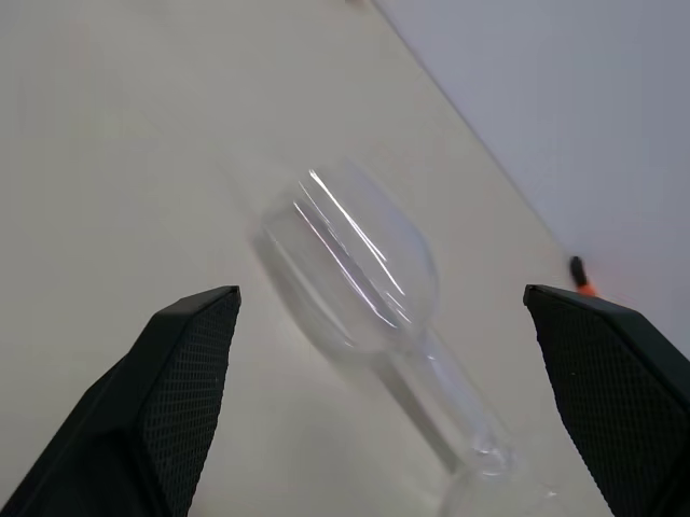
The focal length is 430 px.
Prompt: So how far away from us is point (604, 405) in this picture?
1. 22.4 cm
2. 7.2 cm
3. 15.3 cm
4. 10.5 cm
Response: 2.

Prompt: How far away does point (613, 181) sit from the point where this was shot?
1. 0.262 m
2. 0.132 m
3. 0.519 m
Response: 3.

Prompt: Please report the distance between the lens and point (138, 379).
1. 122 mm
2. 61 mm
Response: 2.

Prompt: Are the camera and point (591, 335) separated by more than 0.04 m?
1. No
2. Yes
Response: 2.

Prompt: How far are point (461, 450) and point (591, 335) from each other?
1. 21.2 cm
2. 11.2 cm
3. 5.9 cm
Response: 1.

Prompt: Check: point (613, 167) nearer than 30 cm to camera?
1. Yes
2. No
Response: 2.

